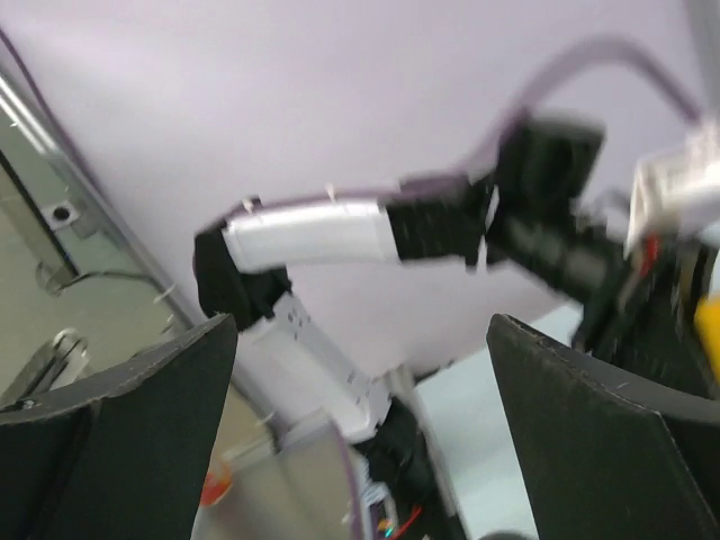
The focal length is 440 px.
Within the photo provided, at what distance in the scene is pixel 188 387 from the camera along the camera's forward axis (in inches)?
4.32

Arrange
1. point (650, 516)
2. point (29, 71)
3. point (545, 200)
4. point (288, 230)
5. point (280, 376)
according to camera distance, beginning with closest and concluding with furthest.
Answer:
point (650, 516) → point (545, 200) → point (288, 230) → point (29, 71) → point (280, 376)

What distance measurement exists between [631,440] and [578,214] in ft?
0.96

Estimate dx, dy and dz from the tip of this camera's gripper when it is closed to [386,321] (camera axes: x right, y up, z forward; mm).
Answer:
(43, -78, 719)

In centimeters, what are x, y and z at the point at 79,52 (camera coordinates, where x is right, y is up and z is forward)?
(-44.0, 34.0, 66.9)

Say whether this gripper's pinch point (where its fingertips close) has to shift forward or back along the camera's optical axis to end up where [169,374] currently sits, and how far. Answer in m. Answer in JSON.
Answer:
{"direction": "back", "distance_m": 0.050}

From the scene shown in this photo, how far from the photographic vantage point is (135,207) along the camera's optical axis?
0.75 meters

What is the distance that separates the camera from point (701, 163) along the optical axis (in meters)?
0.24

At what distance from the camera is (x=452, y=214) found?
13.83 inches

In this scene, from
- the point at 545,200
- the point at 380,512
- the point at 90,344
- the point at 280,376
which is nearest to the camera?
the point at 545,200

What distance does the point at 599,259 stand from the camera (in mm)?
297

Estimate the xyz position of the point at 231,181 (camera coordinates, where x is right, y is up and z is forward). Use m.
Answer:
(-0.230, 0.157, 0.754)

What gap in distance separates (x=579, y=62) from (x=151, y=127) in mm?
725

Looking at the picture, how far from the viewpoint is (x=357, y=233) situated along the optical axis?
38.9 cm

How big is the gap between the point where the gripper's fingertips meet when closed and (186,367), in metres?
0.06

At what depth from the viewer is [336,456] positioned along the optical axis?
2.527ft

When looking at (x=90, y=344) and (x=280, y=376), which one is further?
(x=280, y=376)

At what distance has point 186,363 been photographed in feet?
0.35

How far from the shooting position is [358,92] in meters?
0.72

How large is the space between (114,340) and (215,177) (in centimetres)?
34.0

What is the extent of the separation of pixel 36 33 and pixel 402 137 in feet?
1.91

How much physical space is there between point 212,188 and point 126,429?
2.390ft

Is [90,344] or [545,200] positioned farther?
[90,344]

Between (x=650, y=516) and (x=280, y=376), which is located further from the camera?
(x=280, y=376)

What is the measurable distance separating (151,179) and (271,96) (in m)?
0.25

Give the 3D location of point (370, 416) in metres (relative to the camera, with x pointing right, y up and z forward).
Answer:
(0.007, -0.172, 0.527)

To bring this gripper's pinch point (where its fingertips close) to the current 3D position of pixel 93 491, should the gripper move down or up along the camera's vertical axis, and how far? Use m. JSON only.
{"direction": "down", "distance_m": 0.019}
